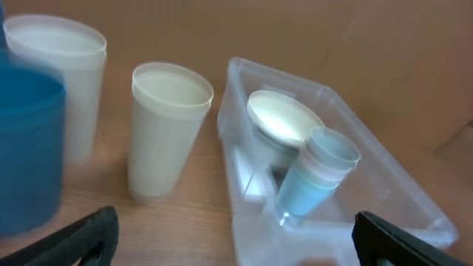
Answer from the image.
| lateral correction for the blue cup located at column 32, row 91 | left |
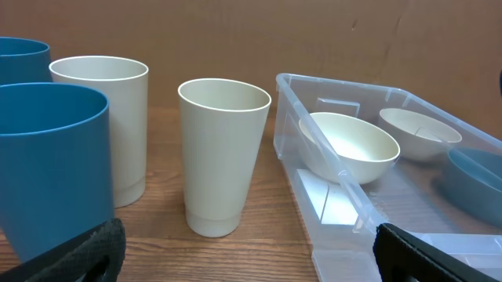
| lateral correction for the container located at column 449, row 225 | right |
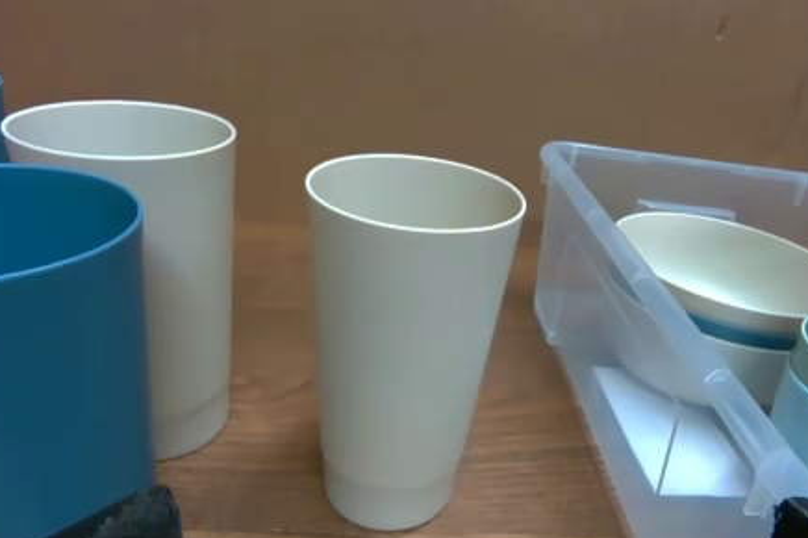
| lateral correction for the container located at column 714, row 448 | right |
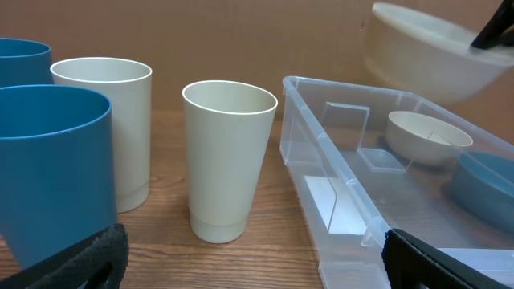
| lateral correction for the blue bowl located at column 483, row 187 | right |
